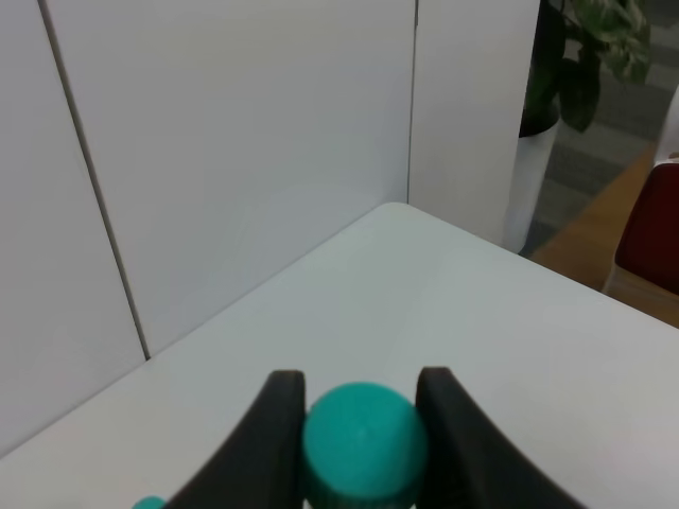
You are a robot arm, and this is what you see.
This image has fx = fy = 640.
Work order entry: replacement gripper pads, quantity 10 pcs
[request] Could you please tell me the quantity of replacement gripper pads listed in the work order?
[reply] 10 pcs
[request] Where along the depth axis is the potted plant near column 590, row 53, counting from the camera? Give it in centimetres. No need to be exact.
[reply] 126
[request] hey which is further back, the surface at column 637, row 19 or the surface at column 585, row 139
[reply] surface at column 585, row 139
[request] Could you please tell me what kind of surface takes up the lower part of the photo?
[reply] It is a smooth, plain white tabletop.
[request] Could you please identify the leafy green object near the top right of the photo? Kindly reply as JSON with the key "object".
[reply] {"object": "plant"}
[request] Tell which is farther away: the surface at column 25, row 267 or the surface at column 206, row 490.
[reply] surface at column 25, row 267
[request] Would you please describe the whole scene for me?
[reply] A dark two-fingered gripper reaches in from the bottom of the view, with a round teal object between its fingertips and a bit of another teal item to its left. Beyond it is a plain white surface bordered by pale upright panels. In the background at the right there are green leaves, a brown surface and a dark red item.
